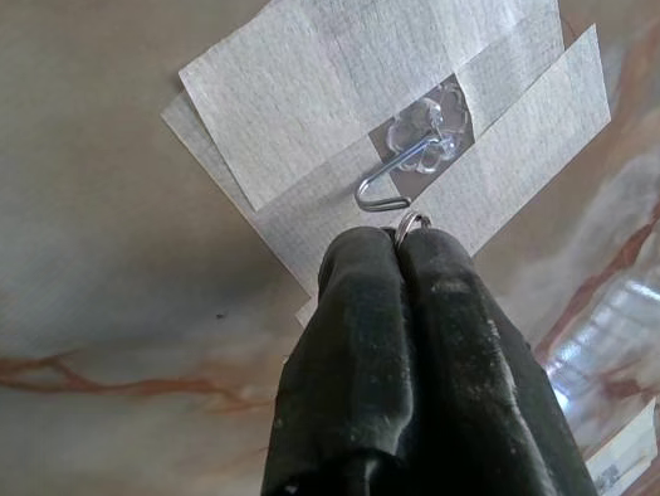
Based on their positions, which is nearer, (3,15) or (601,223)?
(3,15)

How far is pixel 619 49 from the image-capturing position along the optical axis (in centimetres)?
14.4

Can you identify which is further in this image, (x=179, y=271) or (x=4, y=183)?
(x=179, y=271)

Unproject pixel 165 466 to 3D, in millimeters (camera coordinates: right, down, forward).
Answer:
(-43, 57, 136)

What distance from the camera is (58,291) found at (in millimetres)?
103

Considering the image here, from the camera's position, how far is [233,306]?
12.3 cm

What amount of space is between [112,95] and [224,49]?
0.022 metres

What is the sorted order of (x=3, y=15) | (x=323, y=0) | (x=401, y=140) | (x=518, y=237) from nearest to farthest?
(x=3, y=15) < (x=323, y=0) < (x=401, y=140) < (x=518, y=237)

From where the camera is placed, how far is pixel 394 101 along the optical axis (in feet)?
0.387

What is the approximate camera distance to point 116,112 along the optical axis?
0.307 feet

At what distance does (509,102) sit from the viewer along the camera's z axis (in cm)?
13.4

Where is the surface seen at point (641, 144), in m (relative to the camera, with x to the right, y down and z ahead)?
(0.105, -0.035, 0.167)

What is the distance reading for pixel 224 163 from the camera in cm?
10.6

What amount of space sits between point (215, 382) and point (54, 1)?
91mm

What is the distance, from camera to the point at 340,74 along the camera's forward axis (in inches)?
4.31
